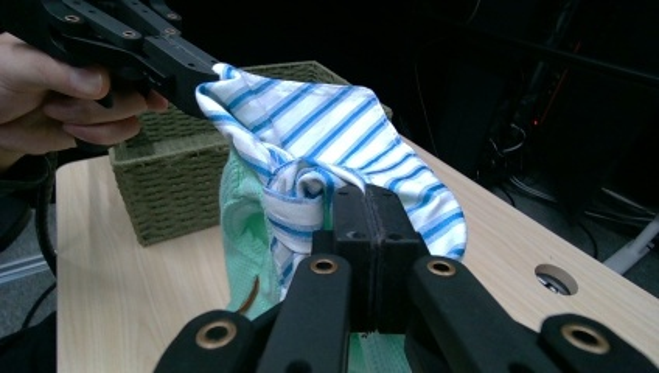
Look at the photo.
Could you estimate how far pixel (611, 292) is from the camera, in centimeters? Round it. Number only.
41
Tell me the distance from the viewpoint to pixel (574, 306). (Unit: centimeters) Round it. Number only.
39
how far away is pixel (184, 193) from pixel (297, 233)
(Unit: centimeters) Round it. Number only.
33
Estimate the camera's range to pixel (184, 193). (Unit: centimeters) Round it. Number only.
40
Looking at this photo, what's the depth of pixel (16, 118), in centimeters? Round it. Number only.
20
